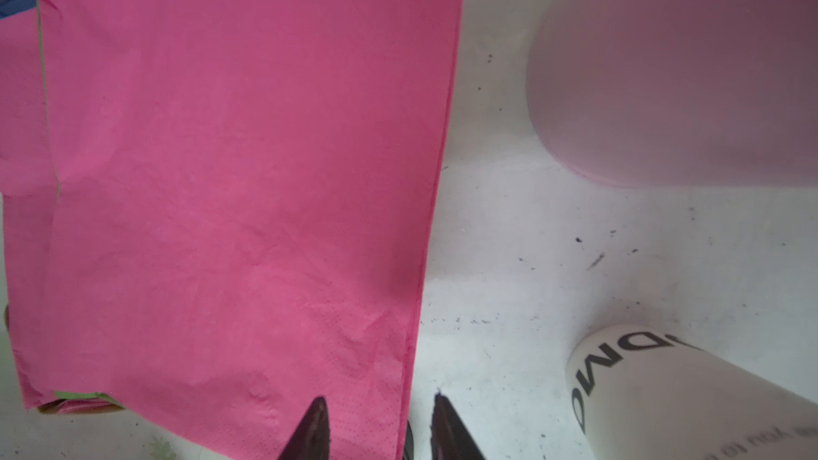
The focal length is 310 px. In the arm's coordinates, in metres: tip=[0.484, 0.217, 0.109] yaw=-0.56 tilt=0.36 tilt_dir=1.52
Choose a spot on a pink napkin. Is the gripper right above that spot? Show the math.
Pink napkin: at (248, 95)
Spot straight below the gripper: (402, 329)
Offset right in the image ≈ -0.075 m
Offset up in the image ≈ 0.101 m
Image right, in the arm's axes = (cos(yaw), sin(yaw)) = (cos(-0.56), sin(-0.56)) = (0.847, -0.531)
Image up, in the arm's axes = (-sin(yaw), cos(yaw)) = (0.531, 0.847)
Move = offset right * image right + offset up * image up = -0.075 * (0.847, -0.531) + 0.101 * (0.531, 0.847) = (-0.010, 0.125) m
New position = tip + move = (0.484, 0.217) + (-0.010, 0.125) = (0.474, 0.342) m
Length of the move = sqrt((-0.010)^2 + 0.125^2) = 0.125 m
Lined up (within 0.02 m)? 0.125 >= 0.02, so no
